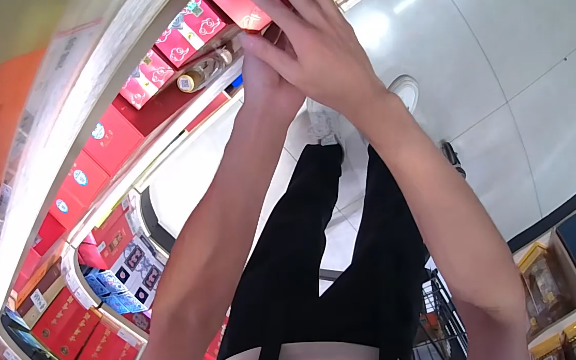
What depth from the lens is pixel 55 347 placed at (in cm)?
76.4

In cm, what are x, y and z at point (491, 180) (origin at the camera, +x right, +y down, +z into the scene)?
(80.0, -1.1, 106.1)

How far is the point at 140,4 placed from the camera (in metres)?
0.13

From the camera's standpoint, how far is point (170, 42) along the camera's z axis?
0.31 metres

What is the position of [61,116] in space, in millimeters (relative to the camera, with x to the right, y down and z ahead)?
(-150, -47, 172)

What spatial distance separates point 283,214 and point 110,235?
777mm

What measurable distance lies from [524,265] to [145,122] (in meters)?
1.50

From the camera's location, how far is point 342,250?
1256 mm

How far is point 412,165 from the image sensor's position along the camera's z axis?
10.89 inches

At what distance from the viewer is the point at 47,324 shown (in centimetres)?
77.2

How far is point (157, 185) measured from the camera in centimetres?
133.8

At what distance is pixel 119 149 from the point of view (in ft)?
1.21

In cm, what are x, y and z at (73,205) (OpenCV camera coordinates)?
(-34.8, 3.8, 43.5)

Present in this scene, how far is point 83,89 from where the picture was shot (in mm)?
160

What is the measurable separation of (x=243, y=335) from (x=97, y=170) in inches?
14.06
